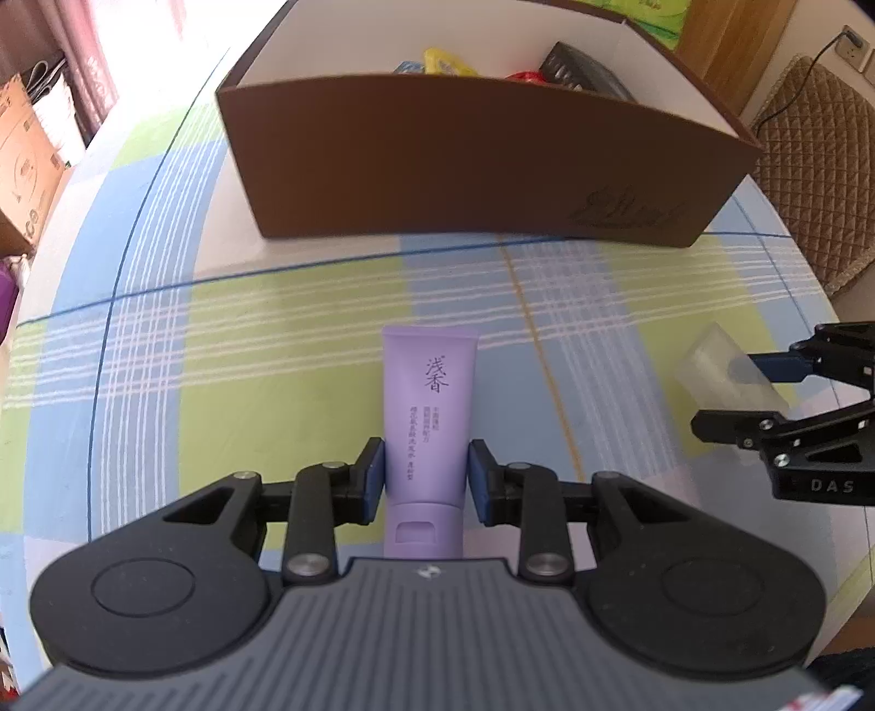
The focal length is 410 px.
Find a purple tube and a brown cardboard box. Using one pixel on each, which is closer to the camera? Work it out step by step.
Purple tube: pixel (428, 405), depth ≈ 15.3 cm
Brown cardboard box: pixel (493, 164), depth ≈ 21.7 cm
Compare the depths: 15.3 < 21.7
Closer: purple tube
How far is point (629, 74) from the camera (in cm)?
32.2
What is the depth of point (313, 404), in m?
0.22
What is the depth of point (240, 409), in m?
0.21
